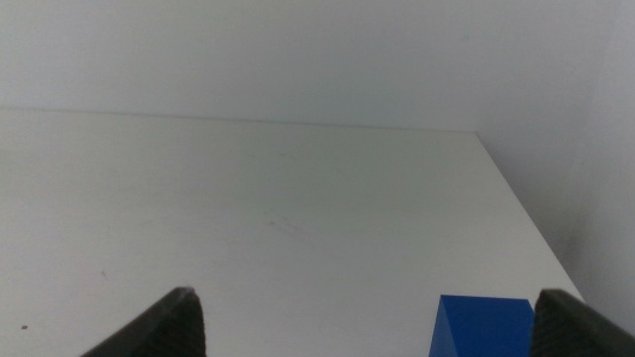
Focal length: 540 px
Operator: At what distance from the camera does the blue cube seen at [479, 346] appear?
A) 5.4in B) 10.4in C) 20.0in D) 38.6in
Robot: B
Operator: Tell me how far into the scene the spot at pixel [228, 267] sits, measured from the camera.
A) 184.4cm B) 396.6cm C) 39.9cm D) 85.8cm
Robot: C
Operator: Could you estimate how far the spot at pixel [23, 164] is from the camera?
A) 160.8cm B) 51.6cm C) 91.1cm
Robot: B
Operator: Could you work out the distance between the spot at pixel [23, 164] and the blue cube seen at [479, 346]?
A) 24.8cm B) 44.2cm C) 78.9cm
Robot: B
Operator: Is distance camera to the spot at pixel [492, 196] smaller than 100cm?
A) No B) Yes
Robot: B
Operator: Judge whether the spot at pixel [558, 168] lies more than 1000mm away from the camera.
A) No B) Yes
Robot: A
